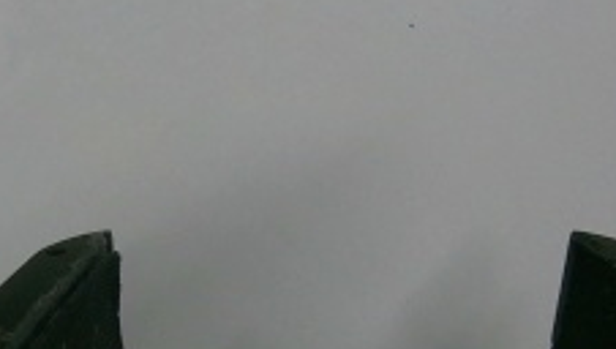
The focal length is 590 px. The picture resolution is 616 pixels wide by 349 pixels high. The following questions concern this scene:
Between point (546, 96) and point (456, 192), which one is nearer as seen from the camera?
point (456, 192)

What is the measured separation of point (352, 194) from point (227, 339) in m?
0.05

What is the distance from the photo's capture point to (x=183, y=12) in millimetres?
194

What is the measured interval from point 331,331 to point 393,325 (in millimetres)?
15

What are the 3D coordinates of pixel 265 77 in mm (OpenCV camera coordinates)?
(-13, -29, 181)

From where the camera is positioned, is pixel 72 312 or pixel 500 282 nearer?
pixel 72 312

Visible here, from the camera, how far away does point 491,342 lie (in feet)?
0.46

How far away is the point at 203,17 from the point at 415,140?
7.9 cm

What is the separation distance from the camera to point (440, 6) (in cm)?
20.7

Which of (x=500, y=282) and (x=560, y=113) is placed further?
(x=560, y=113)

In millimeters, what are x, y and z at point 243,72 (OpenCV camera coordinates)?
(-19, -30, 181)

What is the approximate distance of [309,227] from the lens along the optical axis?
15.2 cm

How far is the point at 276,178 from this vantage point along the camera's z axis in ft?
0.53

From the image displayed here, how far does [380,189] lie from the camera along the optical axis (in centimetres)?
16.2

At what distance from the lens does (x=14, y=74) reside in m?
0.17

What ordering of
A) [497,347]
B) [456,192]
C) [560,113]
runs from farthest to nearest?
[560,113]
[456,192]
[497,347]

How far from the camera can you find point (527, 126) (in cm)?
18.0

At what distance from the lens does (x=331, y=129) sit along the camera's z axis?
172 mm

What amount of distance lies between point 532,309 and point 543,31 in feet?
0.34

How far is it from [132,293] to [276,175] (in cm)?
4.9

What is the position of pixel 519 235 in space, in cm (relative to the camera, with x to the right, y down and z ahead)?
(5.6, 1.6, 15.8)

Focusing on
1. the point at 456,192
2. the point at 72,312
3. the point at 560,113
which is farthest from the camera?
the point at 560,113

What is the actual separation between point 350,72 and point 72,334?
5.15 inches
